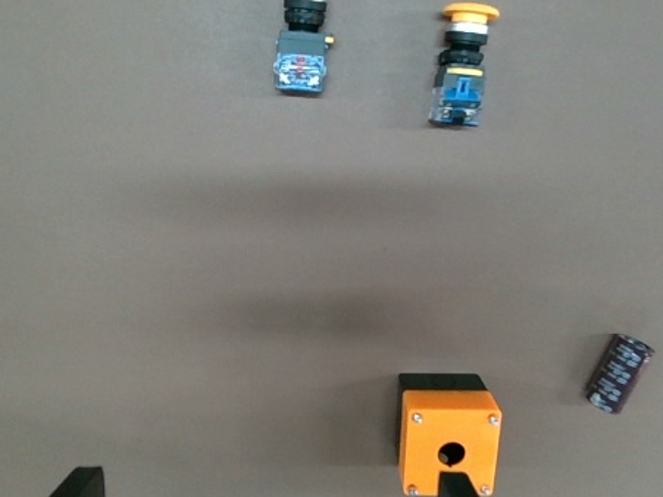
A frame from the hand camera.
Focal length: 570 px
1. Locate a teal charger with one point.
This image doesn't seem to have a teal charger in it.
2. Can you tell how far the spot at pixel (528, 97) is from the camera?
43.4 cm
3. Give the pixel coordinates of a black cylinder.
(618, 369)
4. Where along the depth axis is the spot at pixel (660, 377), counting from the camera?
49.4 cm
